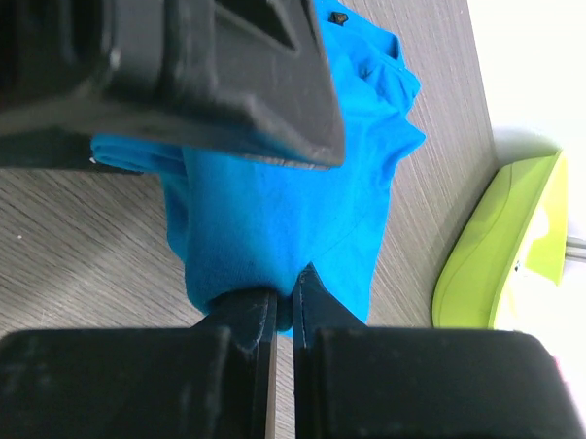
Of pixel column 171, row 257 and pixel column 522, row 428, the one farther from the camera is pixel column 171, row 257.
Of pixel column 400, row 242 and pixel column 472, row 158, the one farther from the camera is pixel column 472, row 158.
Of pixel column 243, row 323 and pixel column 555, row 2, the one farther from the camera is pixel column 555, row 2.
As far as I can tell, pixel column 468, row 304 is 40 cm from the camera.
